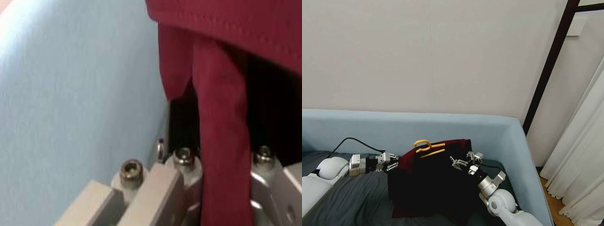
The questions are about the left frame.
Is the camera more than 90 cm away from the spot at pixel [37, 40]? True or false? false
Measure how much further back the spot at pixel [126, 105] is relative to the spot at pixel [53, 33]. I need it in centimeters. 11.6 cm
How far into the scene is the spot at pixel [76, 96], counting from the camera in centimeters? 52.2 cm
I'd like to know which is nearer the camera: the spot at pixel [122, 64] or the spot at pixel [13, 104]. the spot at pixel [13, 104]
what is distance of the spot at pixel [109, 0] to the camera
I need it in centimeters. 58.9 cm
